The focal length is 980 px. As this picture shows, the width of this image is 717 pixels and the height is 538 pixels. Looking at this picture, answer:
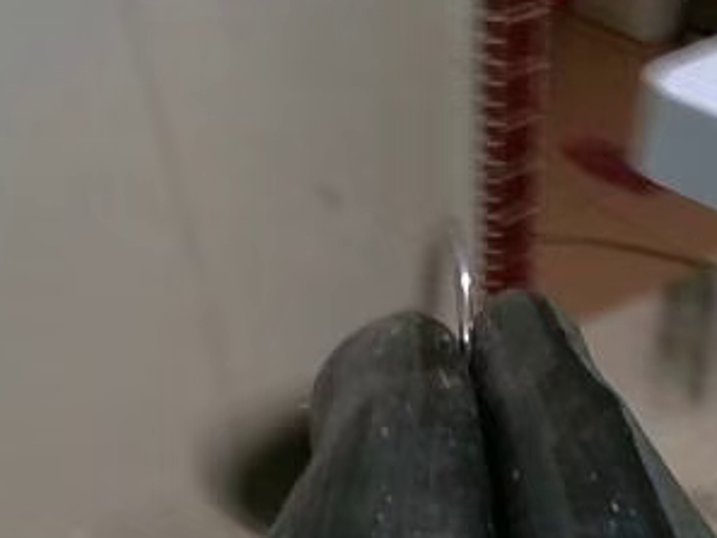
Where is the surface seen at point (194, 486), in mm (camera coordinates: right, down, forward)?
(-151, 201, 892)

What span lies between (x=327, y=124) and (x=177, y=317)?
8.14 inches

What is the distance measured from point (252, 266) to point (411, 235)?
0.543ft

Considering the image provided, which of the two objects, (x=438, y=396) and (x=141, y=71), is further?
(x=141, y=71)

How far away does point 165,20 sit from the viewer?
2.400 ft

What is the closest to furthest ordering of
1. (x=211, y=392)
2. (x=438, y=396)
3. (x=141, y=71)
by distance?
(x=438, y=396), (x=141, y=71), (x=211, y=392)

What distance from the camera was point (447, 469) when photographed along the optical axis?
6.7cm

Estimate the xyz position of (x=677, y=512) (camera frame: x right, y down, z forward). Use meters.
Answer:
(0.022, 0.016, 0.064)

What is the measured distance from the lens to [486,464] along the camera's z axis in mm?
72

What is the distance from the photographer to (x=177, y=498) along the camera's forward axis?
88.7cm

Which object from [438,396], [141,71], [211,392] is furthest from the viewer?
[211,392]

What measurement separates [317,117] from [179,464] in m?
0.334

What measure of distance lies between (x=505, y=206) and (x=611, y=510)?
2.887 feet

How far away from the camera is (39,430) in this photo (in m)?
0.790

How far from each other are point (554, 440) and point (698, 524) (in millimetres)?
11

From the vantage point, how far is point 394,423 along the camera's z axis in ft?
0.232

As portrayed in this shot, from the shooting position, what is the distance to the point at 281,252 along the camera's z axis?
852 mm

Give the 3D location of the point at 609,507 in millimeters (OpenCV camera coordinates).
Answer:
(16, 16, 63)

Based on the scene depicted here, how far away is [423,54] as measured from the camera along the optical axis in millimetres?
852

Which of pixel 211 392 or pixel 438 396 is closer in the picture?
pixel 438 396

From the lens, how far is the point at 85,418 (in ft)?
2.650

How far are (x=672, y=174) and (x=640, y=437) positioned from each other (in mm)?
323
